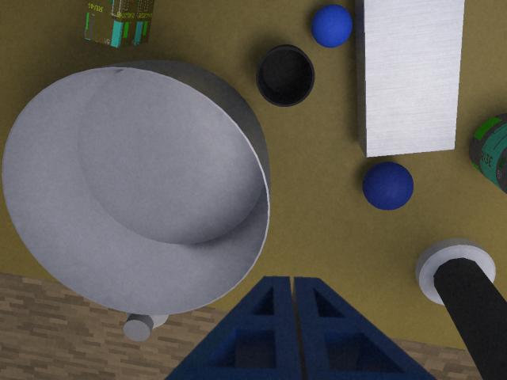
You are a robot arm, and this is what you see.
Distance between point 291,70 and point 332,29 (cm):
6
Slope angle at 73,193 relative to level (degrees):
85
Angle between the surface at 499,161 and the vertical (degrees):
0
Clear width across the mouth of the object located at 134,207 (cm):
24
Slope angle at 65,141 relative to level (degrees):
85
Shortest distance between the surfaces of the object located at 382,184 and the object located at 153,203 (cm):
10
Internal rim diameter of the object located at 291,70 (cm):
5
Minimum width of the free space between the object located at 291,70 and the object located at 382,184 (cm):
11
